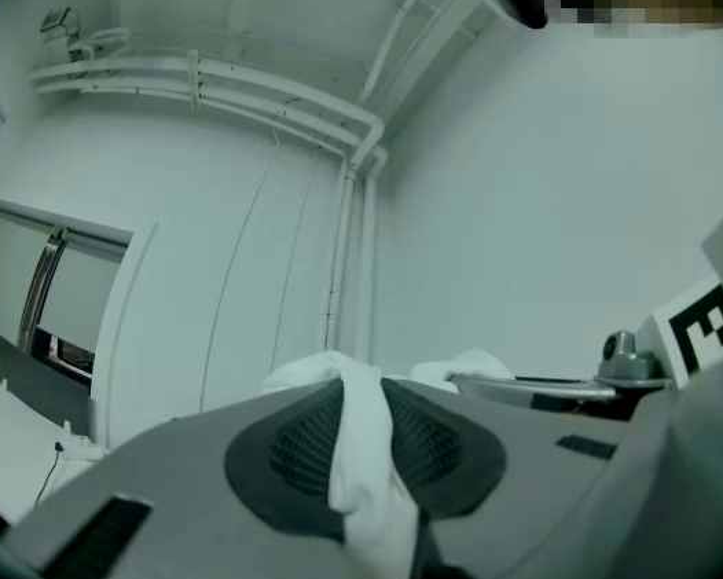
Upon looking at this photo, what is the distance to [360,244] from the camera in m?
1.331

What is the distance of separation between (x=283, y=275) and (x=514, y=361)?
3.592ft

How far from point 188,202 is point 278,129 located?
866 millimetres

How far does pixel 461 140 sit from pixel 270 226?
4.030 feet

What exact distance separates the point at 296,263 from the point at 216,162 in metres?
0.845

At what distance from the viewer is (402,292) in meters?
1.287

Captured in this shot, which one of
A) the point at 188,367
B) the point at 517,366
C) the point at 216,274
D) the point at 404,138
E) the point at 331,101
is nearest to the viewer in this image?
the point at 517,366

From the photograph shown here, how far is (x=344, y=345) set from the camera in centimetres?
110.3

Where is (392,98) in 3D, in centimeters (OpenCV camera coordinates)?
(25.0, -156.8, 130.9)

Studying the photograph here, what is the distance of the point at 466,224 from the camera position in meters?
0.917

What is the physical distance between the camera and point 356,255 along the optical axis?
4.258ft

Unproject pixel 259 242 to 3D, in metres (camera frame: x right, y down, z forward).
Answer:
(-0.553, -0.248, 1.036)

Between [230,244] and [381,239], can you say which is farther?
[381,239]

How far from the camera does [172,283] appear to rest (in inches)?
30.98

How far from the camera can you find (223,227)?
0.961 metres

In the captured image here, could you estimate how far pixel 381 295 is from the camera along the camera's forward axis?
1292 mm

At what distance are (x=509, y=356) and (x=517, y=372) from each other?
0.202ft

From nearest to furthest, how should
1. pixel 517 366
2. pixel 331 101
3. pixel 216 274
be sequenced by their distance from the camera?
pixel 517 366, pixel 216 274, pixel 331 101

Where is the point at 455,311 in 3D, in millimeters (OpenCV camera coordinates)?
(431, 104, 900)

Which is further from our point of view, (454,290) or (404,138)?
(404,138)

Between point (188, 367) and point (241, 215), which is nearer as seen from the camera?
point (188, 367)

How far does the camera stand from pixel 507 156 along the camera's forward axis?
2.347 feet

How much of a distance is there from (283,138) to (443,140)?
3.770 feet
